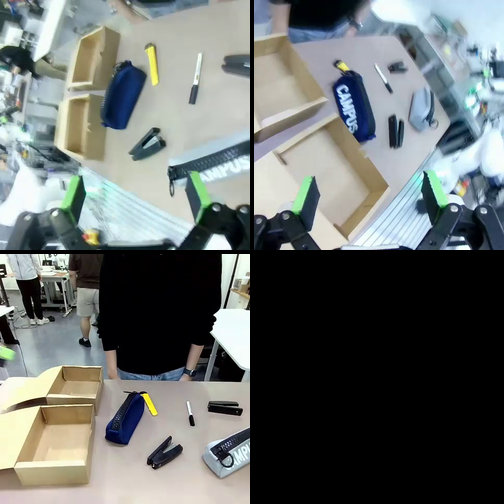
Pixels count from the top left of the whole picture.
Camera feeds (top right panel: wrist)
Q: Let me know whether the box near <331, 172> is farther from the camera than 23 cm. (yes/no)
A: Yes
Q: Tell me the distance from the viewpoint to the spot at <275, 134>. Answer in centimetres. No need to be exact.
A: About 40 cm
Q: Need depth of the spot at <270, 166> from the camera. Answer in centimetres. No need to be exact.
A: About 30 cm
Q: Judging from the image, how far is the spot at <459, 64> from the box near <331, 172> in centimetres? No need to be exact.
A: About 189 cm
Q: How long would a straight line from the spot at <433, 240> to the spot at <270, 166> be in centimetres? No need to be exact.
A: About 32 cm
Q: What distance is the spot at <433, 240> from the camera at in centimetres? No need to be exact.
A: About 7 cm
